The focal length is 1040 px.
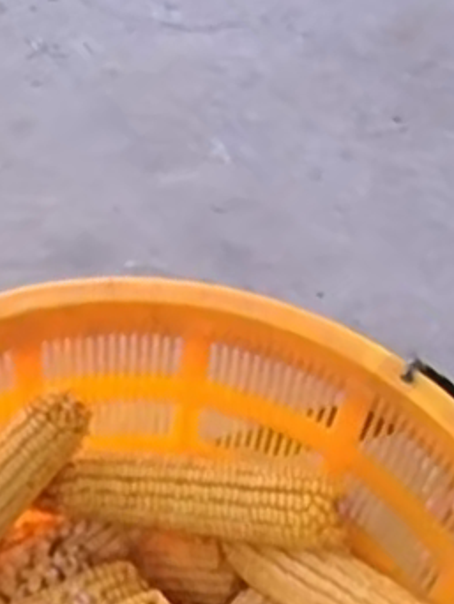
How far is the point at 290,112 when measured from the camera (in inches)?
51.91

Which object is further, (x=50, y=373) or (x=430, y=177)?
(x=430, y=177)

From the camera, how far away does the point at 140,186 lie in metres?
1.183

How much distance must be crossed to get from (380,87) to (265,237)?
327 mm

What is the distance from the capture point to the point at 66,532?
2.299 ft

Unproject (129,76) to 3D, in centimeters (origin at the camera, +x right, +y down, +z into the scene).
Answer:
(-12.6, -29.1, 132.1)

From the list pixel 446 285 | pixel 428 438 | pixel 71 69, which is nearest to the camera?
pixel 428 438

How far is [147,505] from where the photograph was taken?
0.676 metres

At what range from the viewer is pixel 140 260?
3.576 ft

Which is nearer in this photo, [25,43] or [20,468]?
[20,468]

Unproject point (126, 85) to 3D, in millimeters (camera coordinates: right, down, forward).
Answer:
(-129, -277, 1308)

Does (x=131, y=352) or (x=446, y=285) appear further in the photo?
(x=446, y=285)

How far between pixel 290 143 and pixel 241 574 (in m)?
0.678

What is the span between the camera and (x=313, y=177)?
1.237m

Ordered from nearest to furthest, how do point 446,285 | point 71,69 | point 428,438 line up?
1. point 428,438
2. point 446,285
3. point 71,69

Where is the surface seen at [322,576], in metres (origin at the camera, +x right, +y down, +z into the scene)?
(0.059, 0.169, 0.667)

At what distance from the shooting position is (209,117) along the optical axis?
1289 mm

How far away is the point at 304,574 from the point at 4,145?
704mm

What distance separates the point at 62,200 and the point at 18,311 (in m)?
0.527

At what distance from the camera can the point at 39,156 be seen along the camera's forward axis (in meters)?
1.193

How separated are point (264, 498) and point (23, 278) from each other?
1.549 ft

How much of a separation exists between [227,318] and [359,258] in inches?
20.03

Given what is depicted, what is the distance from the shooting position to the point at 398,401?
0.622 m
